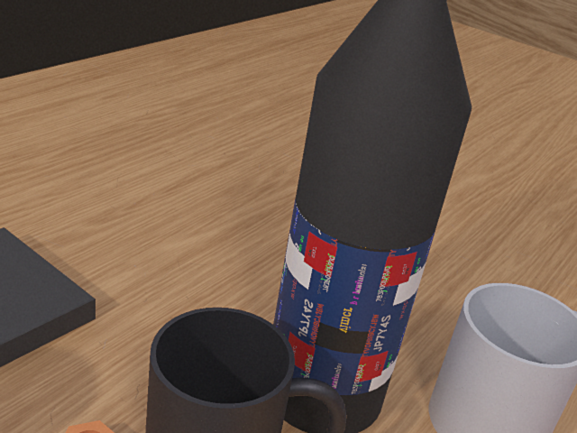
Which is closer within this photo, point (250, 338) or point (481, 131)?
point (250, 338)

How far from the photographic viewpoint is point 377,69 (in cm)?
36.0

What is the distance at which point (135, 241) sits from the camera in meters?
0.640

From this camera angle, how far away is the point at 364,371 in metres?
0.451

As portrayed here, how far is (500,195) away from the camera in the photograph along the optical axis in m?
0.824

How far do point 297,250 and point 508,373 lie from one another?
151 millimetres

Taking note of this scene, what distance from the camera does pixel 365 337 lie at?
435 mm

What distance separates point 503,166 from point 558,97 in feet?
1.095

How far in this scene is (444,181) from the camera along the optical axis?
0.396 m

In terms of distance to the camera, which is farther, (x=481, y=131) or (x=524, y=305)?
(x=481, y=131)

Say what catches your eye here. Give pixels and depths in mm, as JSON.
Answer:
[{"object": "mug", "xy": [501, 378], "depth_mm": 442}]

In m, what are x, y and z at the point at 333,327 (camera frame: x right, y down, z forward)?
(0.027, 0.068, 0.431)

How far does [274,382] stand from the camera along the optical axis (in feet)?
1.379

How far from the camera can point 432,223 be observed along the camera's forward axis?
40.9 centimetres

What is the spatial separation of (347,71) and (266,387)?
0.194m

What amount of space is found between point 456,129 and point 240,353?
18.4 centimetres

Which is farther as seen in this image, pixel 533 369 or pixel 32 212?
pixel 32 212

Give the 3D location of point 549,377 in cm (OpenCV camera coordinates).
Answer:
(15.9, 9.8, 43.3)
